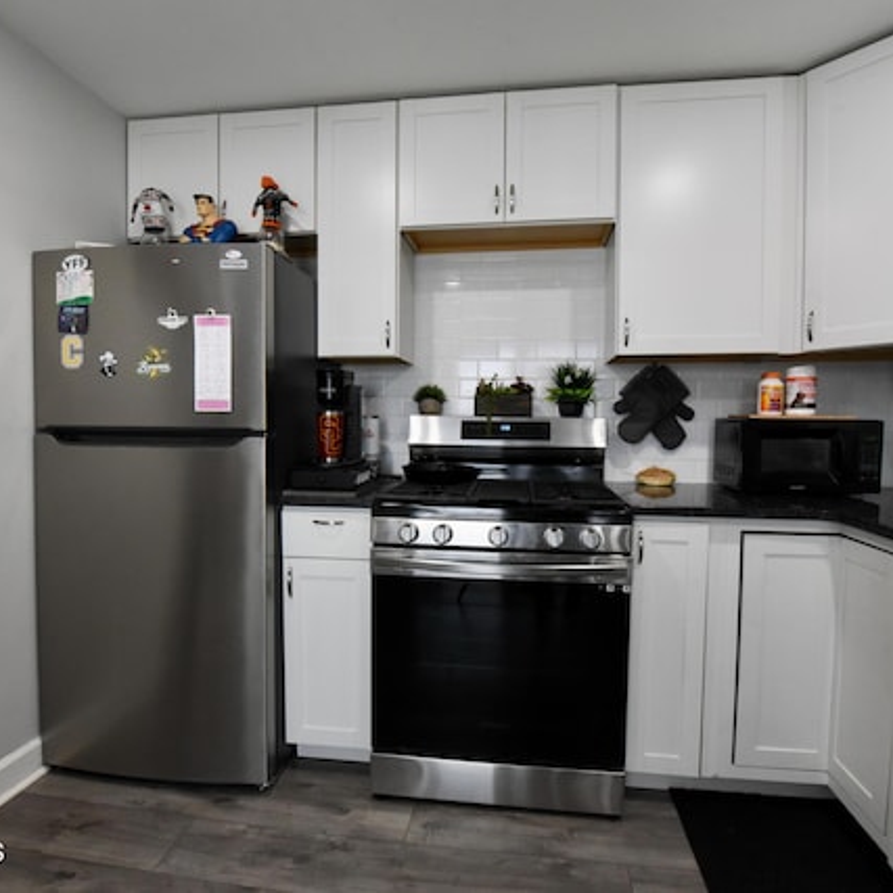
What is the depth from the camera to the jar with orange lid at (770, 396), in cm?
201.4
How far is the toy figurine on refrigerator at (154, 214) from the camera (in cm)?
210.0
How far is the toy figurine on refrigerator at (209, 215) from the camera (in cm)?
207.6
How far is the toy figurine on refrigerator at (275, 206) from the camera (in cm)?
204.7
